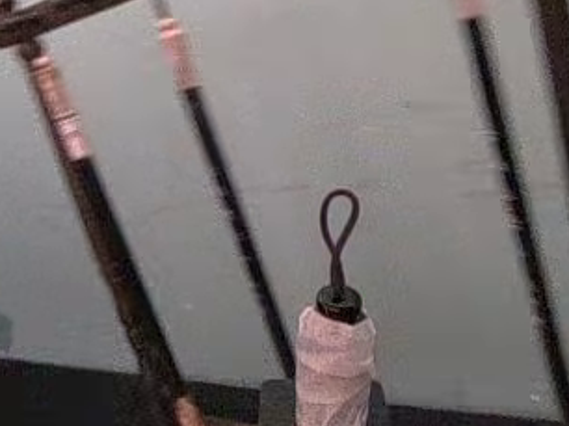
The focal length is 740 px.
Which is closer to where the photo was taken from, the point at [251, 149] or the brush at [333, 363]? The brush at [333, 363].
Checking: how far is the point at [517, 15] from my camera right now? 14.6 in.
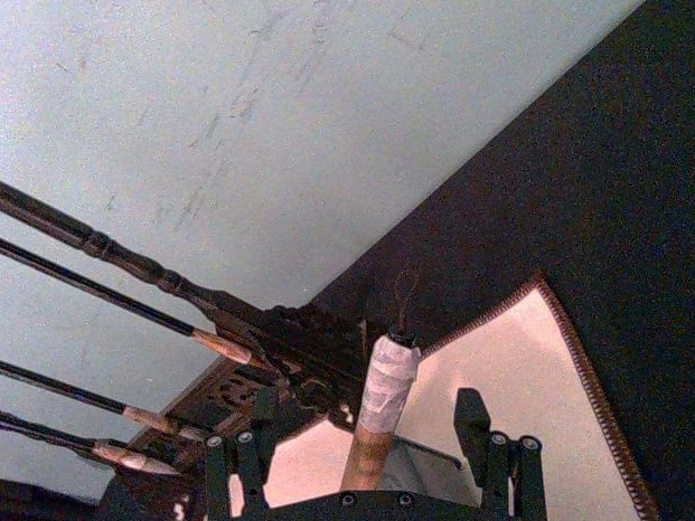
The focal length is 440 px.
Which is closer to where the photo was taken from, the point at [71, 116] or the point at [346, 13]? The point at [346, 13].
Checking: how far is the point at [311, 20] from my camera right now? 11.7 in.
